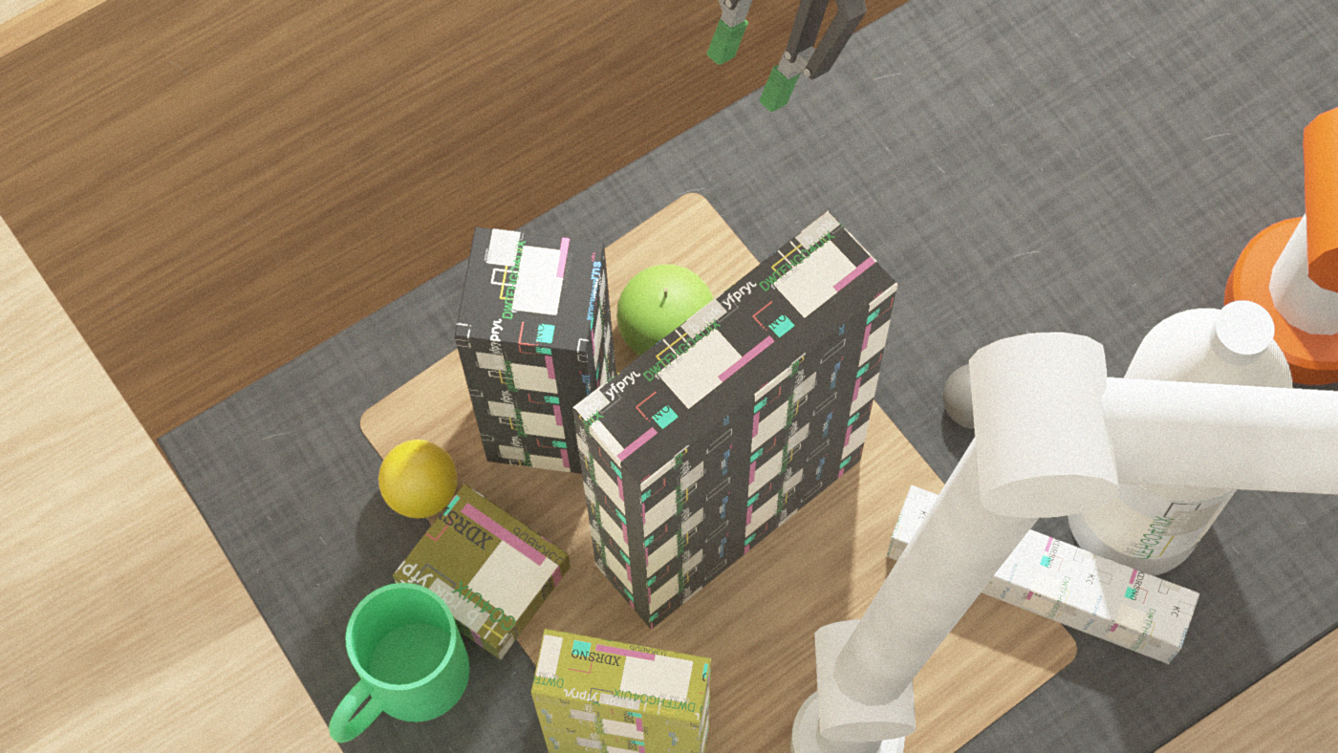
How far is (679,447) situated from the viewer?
3.808ft

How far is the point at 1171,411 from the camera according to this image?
33.25 inches

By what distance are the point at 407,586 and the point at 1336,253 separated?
1.920 feet

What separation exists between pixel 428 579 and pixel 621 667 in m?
0.22

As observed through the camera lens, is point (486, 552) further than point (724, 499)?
Yes

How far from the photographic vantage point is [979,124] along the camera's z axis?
1.55 m

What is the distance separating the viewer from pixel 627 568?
1.35m

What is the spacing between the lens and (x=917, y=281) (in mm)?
1510

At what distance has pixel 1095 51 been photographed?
61.93 inches

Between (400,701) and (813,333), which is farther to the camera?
(400,701)

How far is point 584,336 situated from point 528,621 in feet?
0.80

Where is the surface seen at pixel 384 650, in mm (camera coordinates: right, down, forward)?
(-180, 174, 1416)

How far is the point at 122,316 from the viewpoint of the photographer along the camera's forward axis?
1640mm

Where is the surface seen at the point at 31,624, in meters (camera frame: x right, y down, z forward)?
(-0.667, 0.259, 2.334)

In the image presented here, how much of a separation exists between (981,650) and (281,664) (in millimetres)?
1090

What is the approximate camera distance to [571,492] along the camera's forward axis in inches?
57.33

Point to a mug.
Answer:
(401, 654)

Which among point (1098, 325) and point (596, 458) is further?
point (1098, 325)
